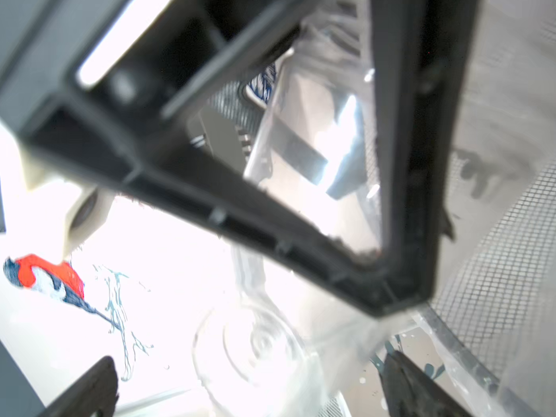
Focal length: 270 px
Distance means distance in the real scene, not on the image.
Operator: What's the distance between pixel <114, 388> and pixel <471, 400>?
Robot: 16.8 cm.
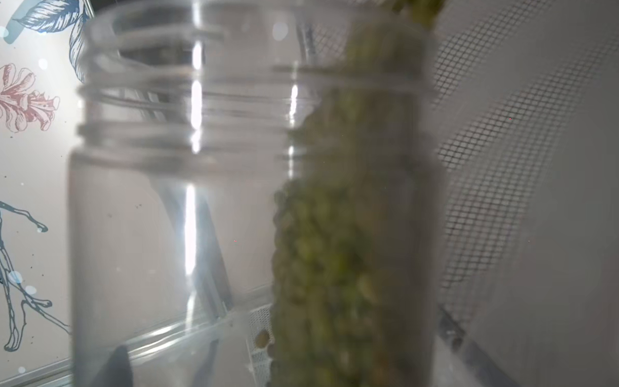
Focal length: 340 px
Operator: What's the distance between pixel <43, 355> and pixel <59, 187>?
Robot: 29.3 cm.
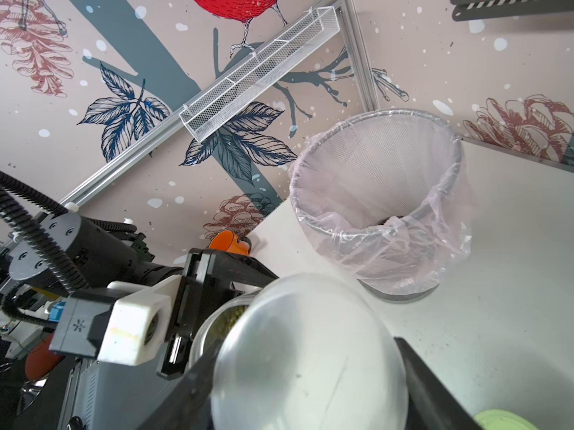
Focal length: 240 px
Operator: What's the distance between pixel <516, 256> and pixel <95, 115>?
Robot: 90.1 cm.
